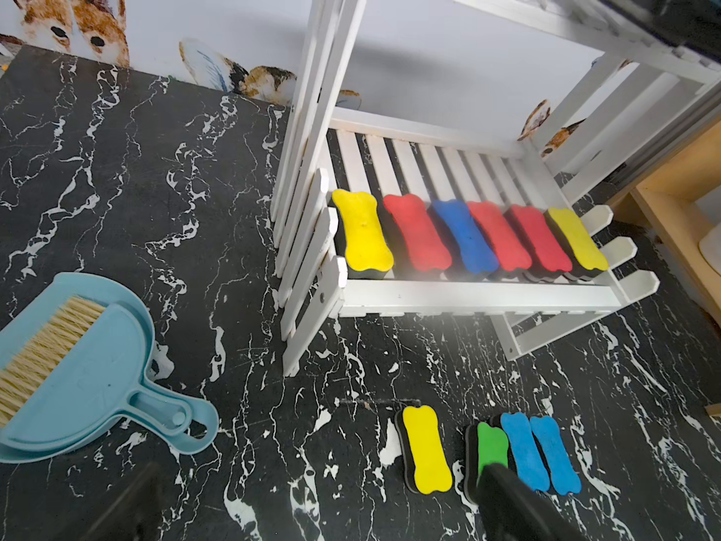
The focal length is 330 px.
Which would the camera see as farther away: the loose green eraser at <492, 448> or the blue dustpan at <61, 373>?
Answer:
The loose green eraser
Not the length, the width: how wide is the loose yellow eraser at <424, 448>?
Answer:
About 3.8cm
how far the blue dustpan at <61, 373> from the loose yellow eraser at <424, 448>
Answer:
About 31.9cm
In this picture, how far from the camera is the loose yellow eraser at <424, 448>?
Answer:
About 31.5cm
